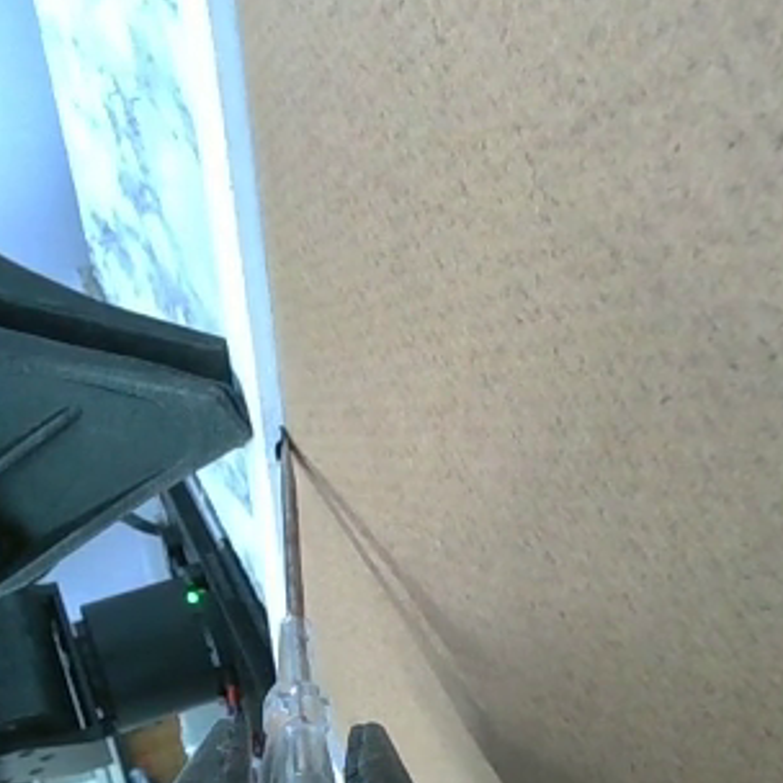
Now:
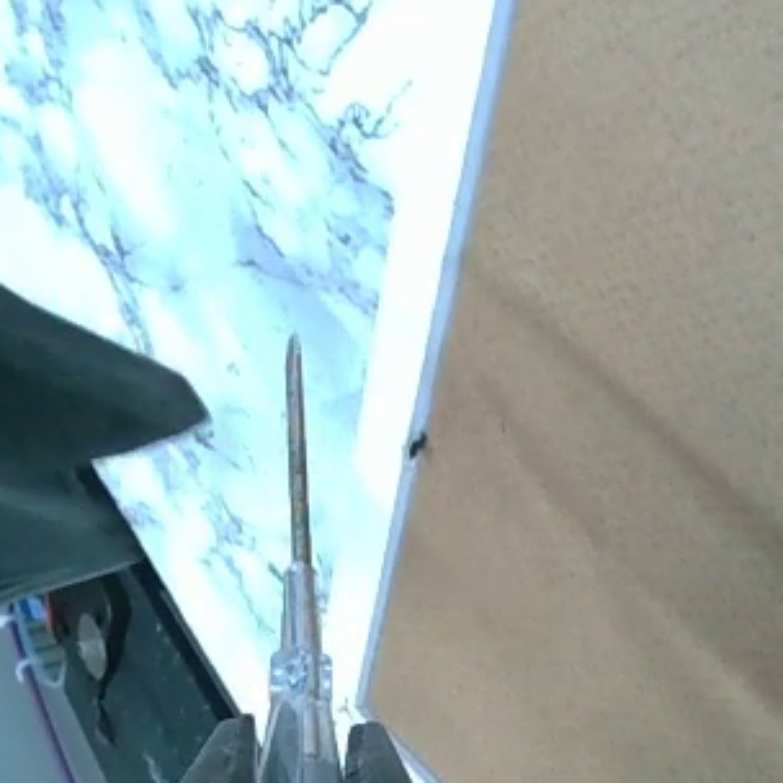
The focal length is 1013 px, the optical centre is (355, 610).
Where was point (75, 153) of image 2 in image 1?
[174, 259]
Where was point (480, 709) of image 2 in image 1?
out of view
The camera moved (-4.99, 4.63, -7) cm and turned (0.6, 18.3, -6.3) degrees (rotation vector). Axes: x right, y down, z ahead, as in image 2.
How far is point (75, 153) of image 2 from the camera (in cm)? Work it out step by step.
Same point in image 1: (174, 259)
Lens distortion: small
Corrected for the turn = (174, 259) rotated by (-0.6, -18.3, 6.3) degrees = (-145, 194)
Disparity in x = -145 - 75 = -220 px
Pixels from centre = -145 - 355 = -500 px
Depth = (focal length * move right - pixels from centre * move ahead) / disparity = (1013 * (-4.99) - (-500) * (-7)) / (-220) = (-5054.87 - 3500) / (-220) = -8554.87 / (-220) = 38.9 cm
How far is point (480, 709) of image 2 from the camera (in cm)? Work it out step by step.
Same point in image 1: out of view, so can't triangulate
Depth: about 21.7 cm
